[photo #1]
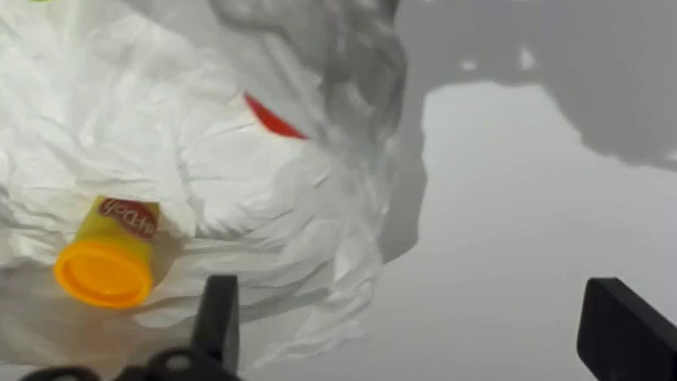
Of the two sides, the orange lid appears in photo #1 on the left.
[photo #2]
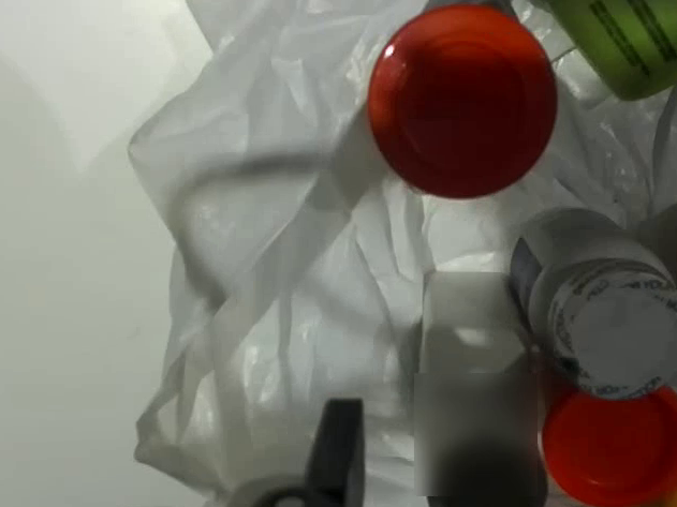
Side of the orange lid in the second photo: right.
